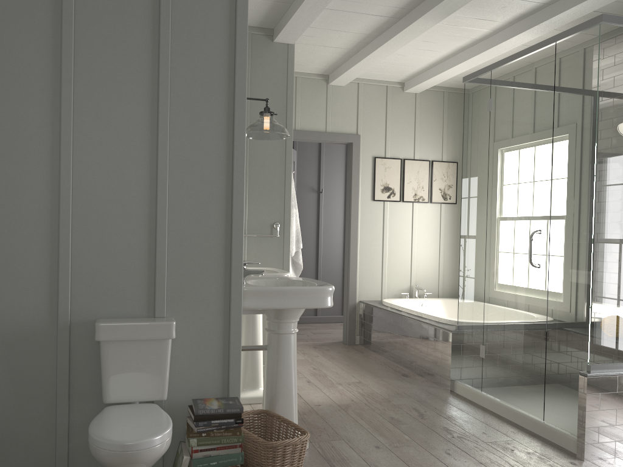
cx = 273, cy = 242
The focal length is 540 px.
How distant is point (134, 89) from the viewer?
2.34m

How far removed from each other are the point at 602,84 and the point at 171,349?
2.61 m

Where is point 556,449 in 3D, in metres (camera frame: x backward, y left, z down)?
(-2.99, -1.57, 1.15)

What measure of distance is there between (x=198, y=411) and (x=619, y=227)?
7.93 feet

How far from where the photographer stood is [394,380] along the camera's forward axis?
14.1ft

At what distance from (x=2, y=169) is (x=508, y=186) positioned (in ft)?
9.70

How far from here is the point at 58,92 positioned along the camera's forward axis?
226cm

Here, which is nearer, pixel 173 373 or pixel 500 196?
pixel 173 373

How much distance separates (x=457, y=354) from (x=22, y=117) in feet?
10.9

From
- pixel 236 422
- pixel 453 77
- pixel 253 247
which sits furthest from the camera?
pixel 453 77

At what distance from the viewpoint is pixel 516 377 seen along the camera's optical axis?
3422 millimetres

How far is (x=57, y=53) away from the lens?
2.25m

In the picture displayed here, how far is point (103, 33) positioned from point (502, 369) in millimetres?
3092

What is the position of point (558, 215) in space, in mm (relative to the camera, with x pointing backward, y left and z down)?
(-3100, -1643, -152)

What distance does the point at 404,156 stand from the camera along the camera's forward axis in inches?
226

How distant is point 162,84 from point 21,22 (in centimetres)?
61

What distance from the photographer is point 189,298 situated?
2.42 metres

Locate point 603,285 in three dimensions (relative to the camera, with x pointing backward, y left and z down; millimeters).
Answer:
(-2891, -1770, 234)

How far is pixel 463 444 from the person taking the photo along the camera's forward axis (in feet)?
9.91

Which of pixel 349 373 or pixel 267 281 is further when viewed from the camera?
pixel 349 373

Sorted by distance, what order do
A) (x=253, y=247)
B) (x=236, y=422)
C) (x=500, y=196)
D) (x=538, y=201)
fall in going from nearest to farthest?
(x=236, y=422), (x=538, y=201), (x=500, y=196), (x=253, y=247)

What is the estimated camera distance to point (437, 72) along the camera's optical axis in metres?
5.09

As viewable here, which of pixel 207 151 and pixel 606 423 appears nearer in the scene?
pixel 207 151
